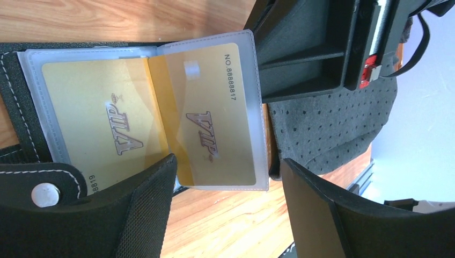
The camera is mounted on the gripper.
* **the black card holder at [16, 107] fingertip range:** 10.8 cm
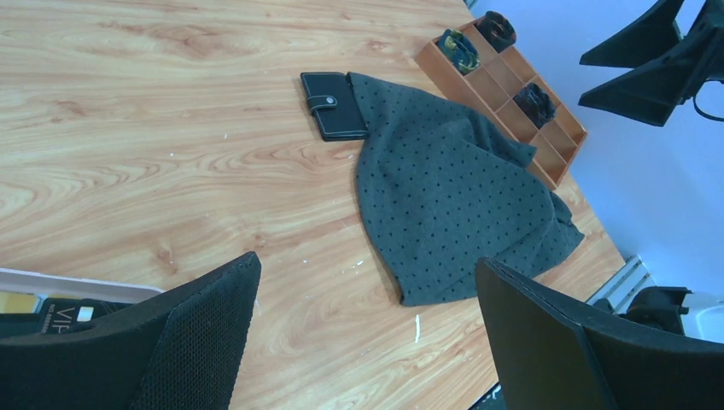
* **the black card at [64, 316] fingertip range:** 27.7 cm
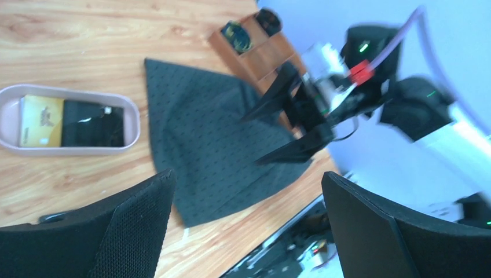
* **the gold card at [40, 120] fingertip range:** 40.4 cm
